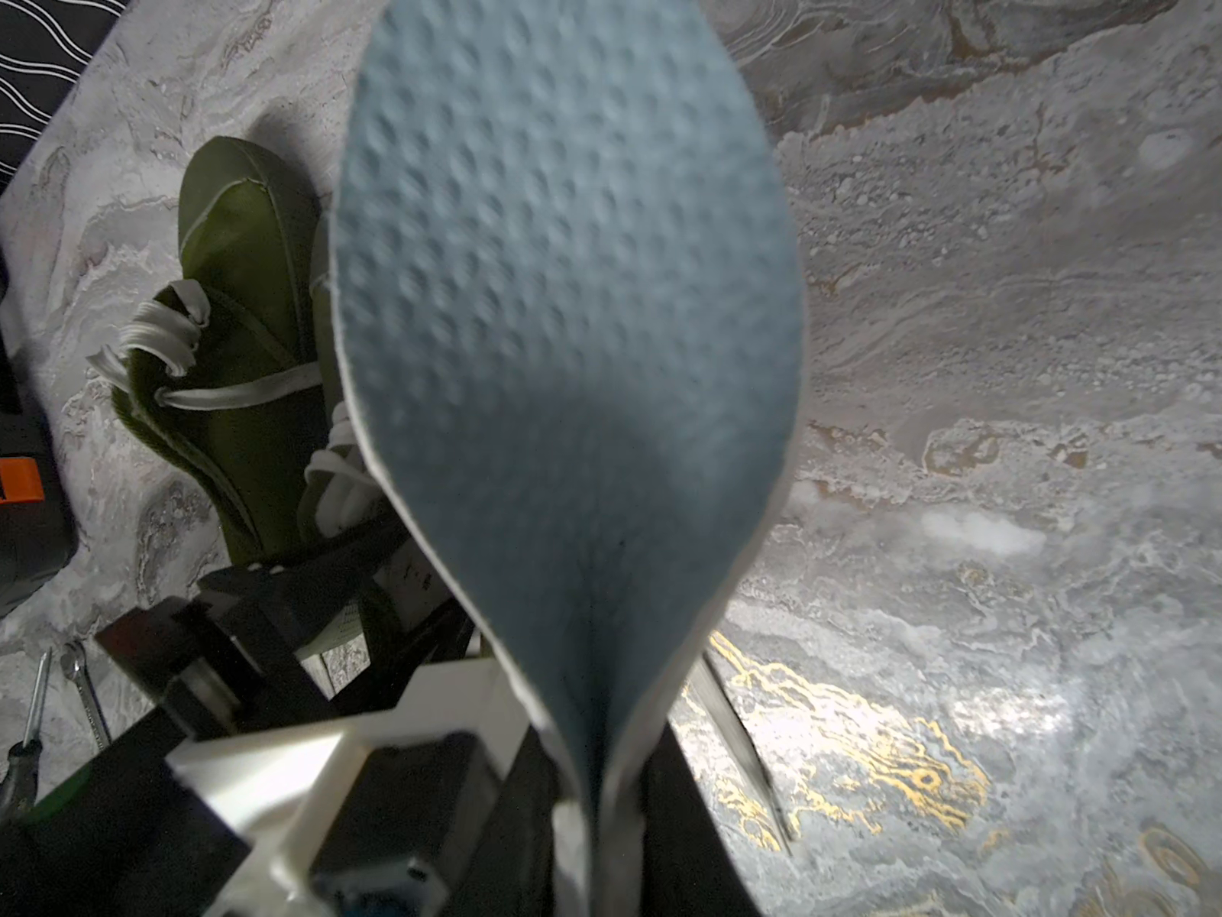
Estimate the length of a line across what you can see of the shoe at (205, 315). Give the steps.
True span ≈ 17.5 cm
Opposite edges: (200, 148), (211, 499)
Span in the image = √((211 − 200)² + (499 − 148)²) = 351 px
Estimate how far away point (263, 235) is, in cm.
24.7
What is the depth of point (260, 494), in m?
0.229
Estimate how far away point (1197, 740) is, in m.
0.151
